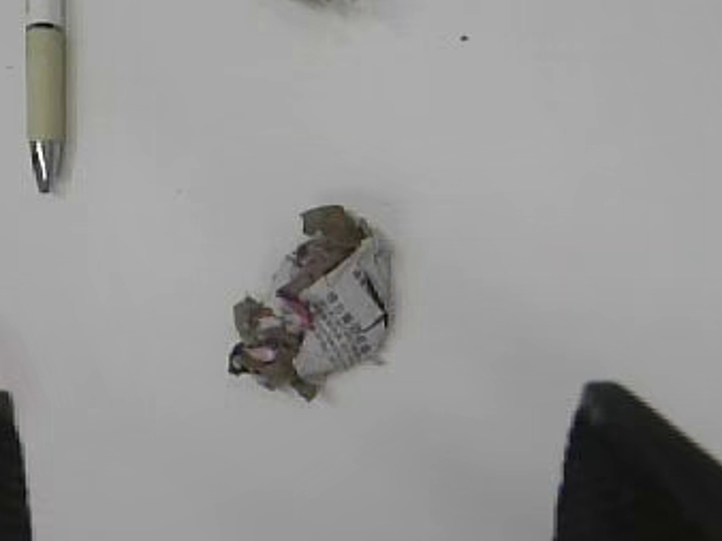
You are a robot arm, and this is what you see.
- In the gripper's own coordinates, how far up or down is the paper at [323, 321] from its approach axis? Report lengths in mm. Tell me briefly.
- Go 80 mm down.
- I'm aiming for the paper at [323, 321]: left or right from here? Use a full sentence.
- With respect to the fingers, the paper at [323, 321] is located on the right.
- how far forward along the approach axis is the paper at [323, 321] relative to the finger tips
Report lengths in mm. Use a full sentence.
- Depth-wise, along the approach, the paper at [323, 321] lies in front of the fingers by 154 mm.
